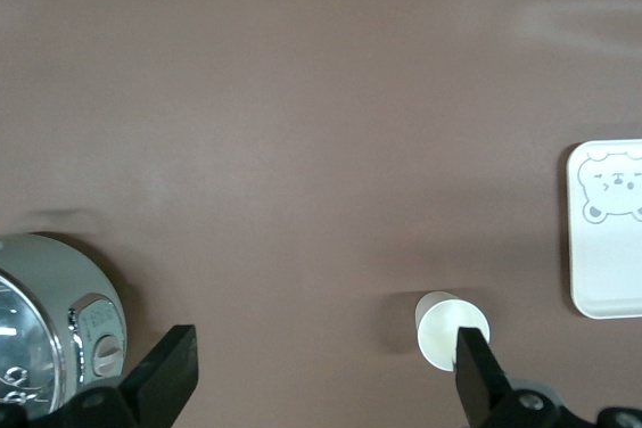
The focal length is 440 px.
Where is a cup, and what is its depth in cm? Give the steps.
Location: (443, 312)
Opposite edges: (420, 348), (473, 305)
Size in pixels = sqrt((473 - 420)**2 + (348 - 305)**2) = 68 px
Real size ~ 7.2 cm
Distance = focal length * real size / size in pixels = 440 * 7.2 / 68 = 46.6 cm
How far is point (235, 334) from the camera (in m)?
0.547
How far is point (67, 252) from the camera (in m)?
0.500
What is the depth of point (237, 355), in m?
0.547
